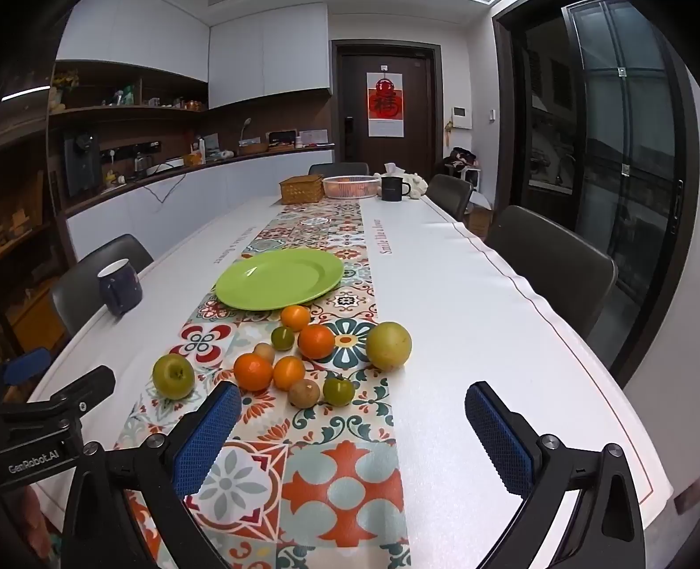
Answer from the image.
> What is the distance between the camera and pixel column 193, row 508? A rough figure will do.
0.13 metres.
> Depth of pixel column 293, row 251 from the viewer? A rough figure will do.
0.54 metres.
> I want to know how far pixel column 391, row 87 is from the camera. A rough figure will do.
2.07 metres.
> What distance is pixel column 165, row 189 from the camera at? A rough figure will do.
1.22 metres.
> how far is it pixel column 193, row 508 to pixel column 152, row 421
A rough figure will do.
0.12 metres.
